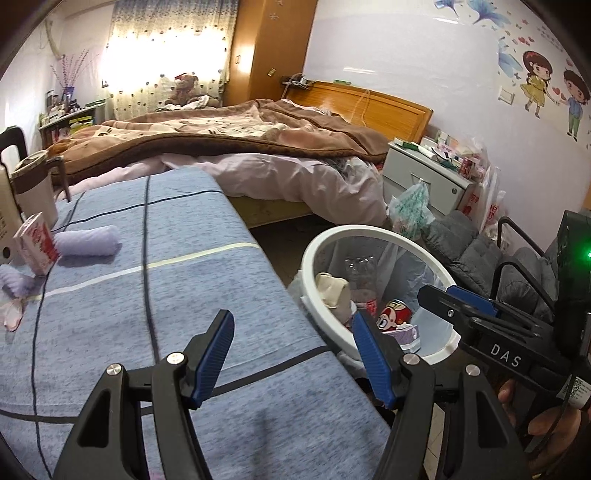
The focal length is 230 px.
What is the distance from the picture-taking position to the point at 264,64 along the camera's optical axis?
1.527 meters

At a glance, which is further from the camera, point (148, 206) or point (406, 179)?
point (406, 179)

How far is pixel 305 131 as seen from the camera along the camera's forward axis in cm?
89.9

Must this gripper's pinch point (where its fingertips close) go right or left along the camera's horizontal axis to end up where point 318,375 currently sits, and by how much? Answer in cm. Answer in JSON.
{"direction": "right", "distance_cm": 2.2}

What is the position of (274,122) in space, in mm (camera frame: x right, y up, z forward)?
(-123, 930, 1408)

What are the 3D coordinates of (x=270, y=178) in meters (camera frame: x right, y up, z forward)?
(-0.066, 0.231, 0.661)

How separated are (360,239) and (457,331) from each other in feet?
0.845

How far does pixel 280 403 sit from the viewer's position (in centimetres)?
14.6

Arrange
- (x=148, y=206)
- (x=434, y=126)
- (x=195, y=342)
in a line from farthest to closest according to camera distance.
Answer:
(x=434, y=126)
(x=148, y=206)
(x=195, y=342)

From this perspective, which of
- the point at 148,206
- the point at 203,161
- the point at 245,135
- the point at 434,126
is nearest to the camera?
the point at 148,206

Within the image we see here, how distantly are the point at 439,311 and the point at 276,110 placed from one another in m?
1.701

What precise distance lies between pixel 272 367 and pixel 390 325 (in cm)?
24.1

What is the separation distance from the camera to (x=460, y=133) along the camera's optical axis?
2.864 ft

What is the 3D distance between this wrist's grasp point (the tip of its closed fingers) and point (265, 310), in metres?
0.085

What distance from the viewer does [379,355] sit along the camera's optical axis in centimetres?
7.8

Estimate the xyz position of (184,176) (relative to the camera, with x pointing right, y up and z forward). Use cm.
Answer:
(-21.5, 15.6, 39.8)

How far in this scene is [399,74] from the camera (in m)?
1.032

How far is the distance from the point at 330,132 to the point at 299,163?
1.737 feet

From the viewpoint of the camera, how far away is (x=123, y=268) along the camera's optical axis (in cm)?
20.7

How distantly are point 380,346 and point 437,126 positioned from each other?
1.452 metres

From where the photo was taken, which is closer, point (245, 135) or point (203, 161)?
point (203, 161)

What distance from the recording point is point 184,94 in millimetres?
1808

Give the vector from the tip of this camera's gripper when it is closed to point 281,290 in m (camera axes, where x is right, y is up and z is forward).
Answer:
(-0.011, -0.002, 0.102)

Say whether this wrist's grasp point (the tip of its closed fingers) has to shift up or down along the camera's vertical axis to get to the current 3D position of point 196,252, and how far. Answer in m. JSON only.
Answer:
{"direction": "up", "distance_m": 0.037}

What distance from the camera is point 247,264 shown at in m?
0.249

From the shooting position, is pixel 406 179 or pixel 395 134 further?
pixel 395 134

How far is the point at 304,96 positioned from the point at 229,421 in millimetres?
2179
